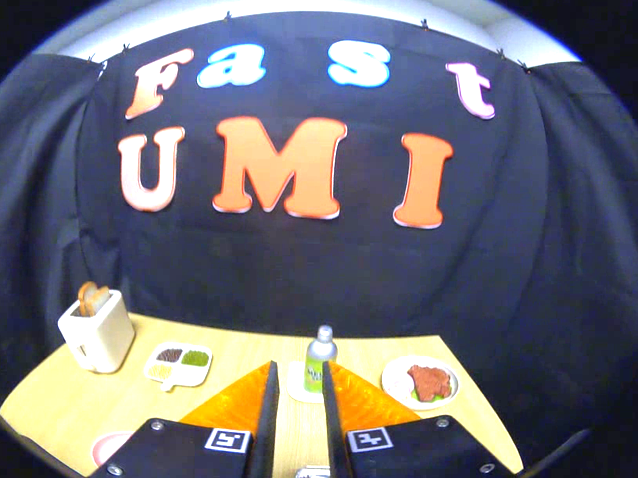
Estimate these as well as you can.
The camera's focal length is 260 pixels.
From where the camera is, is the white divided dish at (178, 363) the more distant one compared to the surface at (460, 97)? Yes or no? No.
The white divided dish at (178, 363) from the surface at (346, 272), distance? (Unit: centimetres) 54.2 centimetres.
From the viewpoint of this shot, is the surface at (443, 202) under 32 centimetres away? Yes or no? No.
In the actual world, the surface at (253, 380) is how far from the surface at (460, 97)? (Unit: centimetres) 89.8 centimetres.
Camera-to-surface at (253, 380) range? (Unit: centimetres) 11.0 centimetres.
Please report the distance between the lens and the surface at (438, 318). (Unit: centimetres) 78.3 centimetres.
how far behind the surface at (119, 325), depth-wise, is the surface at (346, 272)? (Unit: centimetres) 27.3 centimetres.
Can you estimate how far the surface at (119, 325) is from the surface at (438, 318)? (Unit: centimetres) 98.0 centimetres.
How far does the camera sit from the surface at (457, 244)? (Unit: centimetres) 70.4 centimetres.
